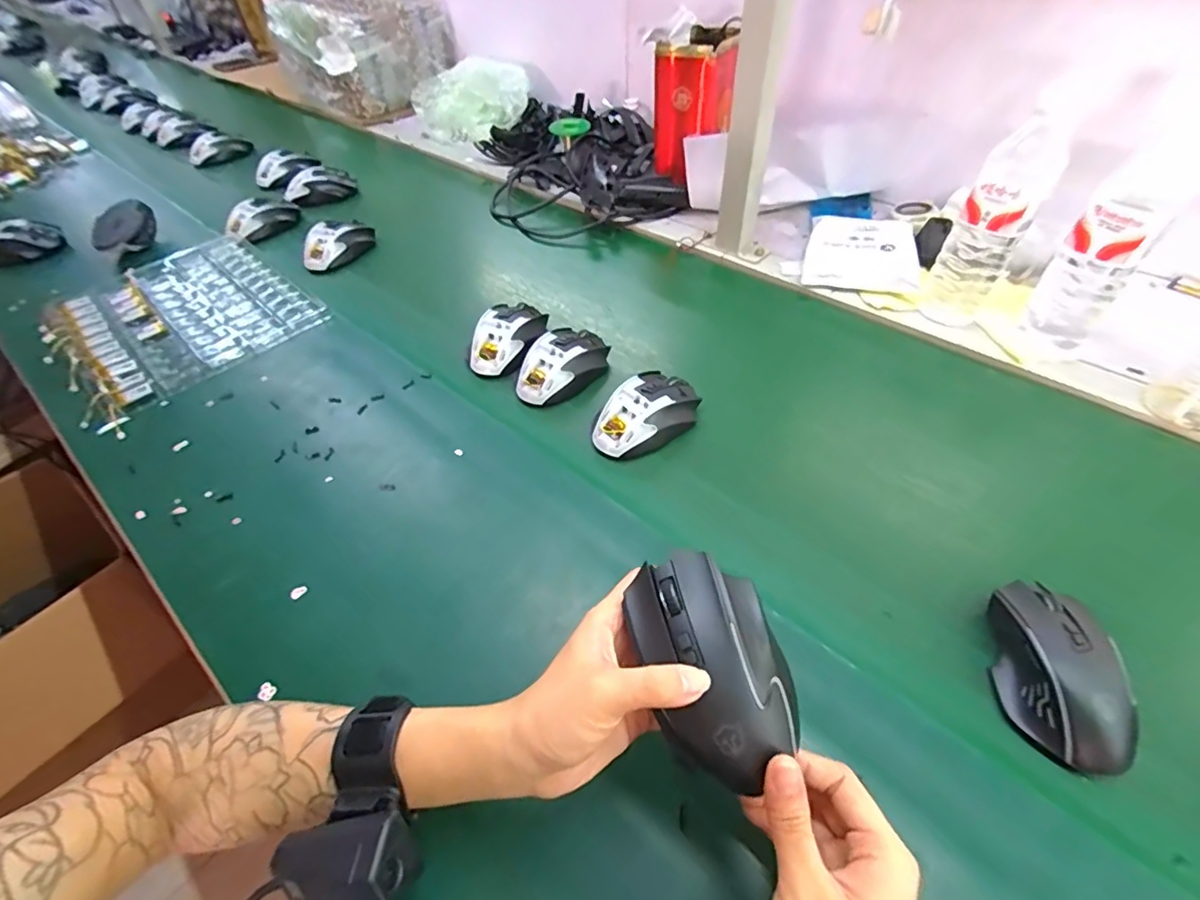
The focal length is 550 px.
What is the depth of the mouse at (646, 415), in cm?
53.1
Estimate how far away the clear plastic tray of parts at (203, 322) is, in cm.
69.0
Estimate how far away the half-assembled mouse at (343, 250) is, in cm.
78.9
